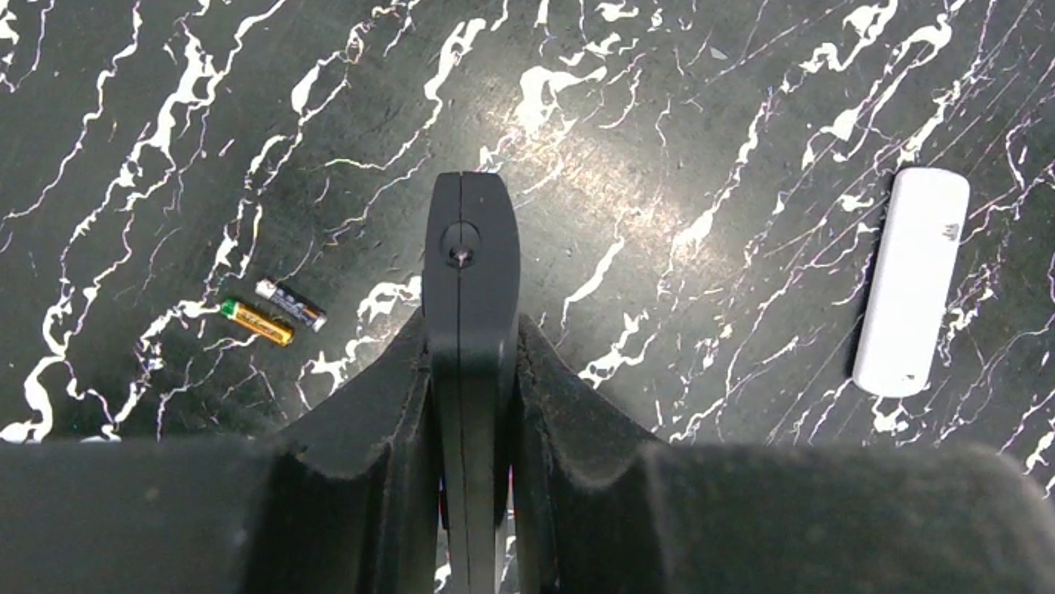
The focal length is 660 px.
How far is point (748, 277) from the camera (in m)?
0.407
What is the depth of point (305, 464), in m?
0.041
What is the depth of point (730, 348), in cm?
41.5
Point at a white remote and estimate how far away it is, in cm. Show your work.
Location: (928, 199)
Edge pixels: (886, 395), (935, 169)
Apparent span = sqrt((935 - 886)^2 + (395 - 169)^2) = 231 px
Actual span: about 14.2 cm
Distance = focal length * actual span / apparent span = 660 * 14.2 / 231 = 40.6 cm
